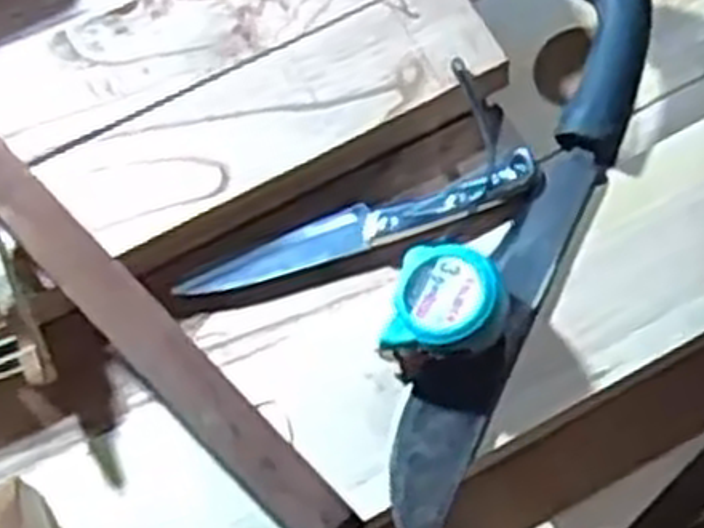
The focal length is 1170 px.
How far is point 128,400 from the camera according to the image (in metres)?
0.617

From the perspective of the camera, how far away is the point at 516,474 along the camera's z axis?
0.611 meters

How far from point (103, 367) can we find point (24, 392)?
0.041 meters

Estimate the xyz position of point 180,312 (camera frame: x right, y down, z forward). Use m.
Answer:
(-0.090, 0.026, 0.626)

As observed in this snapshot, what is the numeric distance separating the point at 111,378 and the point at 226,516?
0.332 ft

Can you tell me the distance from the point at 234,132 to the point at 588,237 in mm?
198

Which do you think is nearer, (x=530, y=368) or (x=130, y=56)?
(x=530, y=368)

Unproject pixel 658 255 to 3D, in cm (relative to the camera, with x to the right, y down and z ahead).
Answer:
(16.3, -0.5, 61.0)

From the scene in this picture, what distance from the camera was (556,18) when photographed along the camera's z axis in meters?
0.709

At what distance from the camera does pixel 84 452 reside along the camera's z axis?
0.607 m

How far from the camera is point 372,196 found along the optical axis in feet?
2.131

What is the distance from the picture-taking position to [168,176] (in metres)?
0.635

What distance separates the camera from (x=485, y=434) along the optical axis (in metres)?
0.578

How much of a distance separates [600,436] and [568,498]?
0.127ft

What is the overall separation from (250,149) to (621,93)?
0.664 feet

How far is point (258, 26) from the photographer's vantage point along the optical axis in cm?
66.3

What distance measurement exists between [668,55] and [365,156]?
0.202 meters

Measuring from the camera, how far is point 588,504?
59.5 centimetres

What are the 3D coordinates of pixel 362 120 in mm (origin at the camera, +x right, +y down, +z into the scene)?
(7, -77, 635)
